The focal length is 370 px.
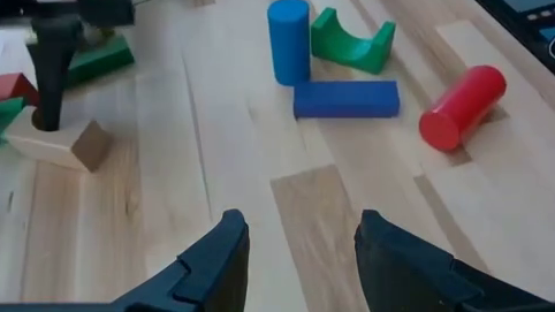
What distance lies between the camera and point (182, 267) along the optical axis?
0.228 ft

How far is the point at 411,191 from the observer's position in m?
0.238

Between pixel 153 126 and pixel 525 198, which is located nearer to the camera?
pixel 525 198

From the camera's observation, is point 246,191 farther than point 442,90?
No

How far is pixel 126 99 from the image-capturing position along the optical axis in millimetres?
308

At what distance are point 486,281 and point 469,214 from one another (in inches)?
7.05

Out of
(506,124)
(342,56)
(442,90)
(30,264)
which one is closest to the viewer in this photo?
(30,264)

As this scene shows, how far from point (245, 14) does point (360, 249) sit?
0.317 m

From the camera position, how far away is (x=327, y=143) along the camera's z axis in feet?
0.871

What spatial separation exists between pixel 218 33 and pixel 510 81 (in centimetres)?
24.8

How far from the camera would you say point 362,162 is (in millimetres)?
254

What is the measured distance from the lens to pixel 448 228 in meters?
0.222

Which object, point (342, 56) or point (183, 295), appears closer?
point (183, 295)

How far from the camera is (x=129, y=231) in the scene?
9.25 inches

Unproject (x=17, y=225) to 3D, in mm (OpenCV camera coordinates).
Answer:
(-176, 47, 244)

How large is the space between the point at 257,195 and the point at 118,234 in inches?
3.66

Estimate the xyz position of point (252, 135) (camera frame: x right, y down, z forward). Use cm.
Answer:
(-1.9, -1.5, 27.5)

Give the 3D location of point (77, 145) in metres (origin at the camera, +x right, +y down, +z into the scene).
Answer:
(-0.134, -0.007, 0.245)

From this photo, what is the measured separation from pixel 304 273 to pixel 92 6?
0.681 feet

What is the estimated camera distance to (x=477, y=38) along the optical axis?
319 millimetres

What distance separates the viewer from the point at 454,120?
23.6 centimetres

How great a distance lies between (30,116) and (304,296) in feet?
0.737

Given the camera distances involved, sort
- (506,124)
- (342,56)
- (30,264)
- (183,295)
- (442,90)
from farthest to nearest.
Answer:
(342,56) > (442,90) > (506,124) > (30,264) > (183,295)
